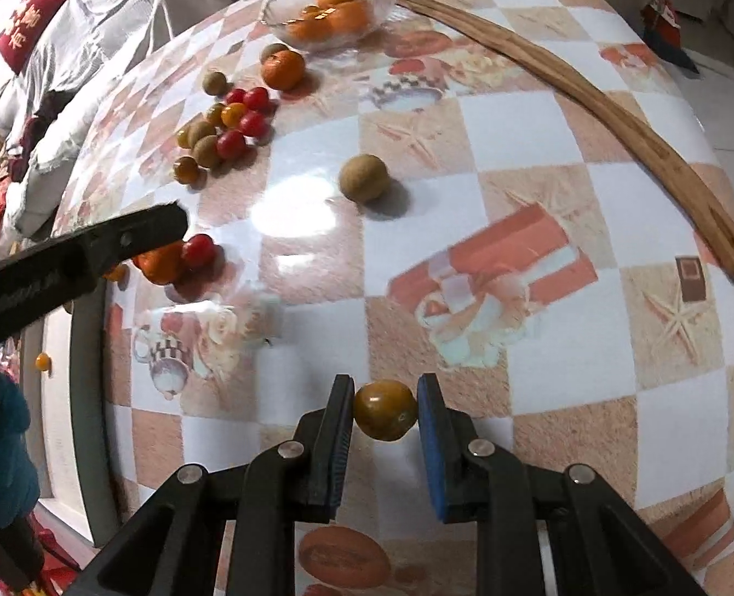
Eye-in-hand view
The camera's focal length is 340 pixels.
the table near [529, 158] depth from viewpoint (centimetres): 16.0
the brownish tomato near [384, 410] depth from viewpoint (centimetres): 11.3
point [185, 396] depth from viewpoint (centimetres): 19.0
